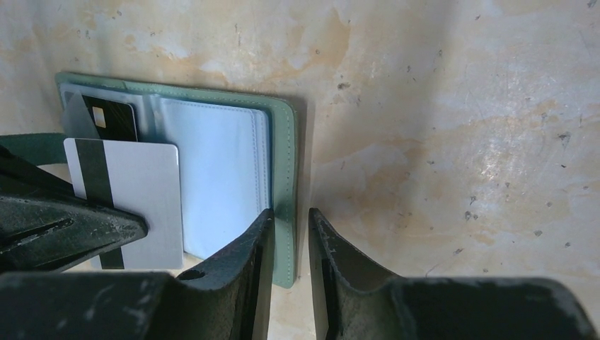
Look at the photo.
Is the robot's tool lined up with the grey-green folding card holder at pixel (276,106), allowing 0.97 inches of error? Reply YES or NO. NO.
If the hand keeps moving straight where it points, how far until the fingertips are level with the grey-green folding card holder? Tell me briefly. 1.1 inches forward.
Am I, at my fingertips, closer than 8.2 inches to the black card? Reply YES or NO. YES.
